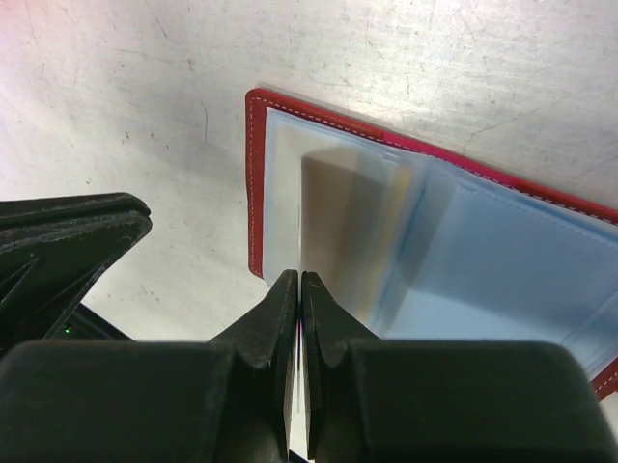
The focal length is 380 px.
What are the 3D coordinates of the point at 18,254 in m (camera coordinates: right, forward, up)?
(-0.093, 0.121, -0.008)

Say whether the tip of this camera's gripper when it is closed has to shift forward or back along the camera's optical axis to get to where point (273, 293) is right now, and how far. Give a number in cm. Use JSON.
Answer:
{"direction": "back", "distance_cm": 3.5}

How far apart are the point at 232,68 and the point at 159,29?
0.134 ft

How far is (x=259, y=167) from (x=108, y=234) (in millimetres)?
68

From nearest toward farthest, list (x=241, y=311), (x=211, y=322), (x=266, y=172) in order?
(x=266, y=172), (x=241, y=311), (x=211, y=322)

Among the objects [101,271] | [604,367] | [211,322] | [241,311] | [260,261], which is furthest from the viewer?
[211,322]

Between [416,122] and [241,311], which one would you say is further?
[241,311]

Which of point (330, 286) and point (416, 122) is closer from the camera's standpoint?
point (416, 122)

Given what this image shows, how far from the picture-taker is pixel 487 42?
10.1 cm

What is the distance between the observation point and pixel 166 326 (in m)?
0.343

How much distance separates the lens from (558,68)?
0.095 meters

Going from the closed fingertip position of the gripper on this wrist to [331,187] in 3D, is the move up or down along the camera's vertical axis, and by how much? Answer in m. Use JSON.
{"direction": "up", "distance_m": 0.036}

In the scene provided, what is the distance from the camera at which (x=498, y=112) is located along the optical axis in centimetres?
10.8

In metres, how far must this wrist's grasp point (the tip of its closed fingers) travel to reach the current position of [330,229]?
0.027

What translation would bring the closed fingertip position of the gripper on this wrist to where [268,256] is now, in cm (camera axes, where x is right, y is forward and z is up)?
(-1.7, 5.2, 0.5)

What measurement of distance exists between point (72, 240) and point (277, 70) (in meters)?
0.095

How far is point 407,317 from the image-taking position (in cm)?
16.5

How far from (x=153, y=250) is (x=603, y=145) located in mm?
262

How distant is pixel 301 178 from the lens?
0.159 m

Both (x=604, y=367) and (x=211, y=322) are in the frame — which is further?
(x=211, y=322)

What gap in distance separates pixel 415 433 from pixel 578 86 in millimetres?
104

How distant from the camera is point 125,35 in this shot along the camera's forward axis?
0.174 metres

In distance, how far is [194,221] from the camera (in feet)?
0.739

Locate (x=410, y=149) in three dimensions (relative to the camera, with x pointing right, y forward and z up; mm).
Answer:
(35, 126, 27)

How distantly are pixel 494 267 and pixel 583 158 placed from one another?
0.042 meters

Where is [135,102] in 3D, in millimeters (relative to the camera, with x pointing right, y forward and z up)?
(-89, 196, 66)

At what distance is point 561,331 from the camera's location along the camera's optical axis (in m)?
0.125
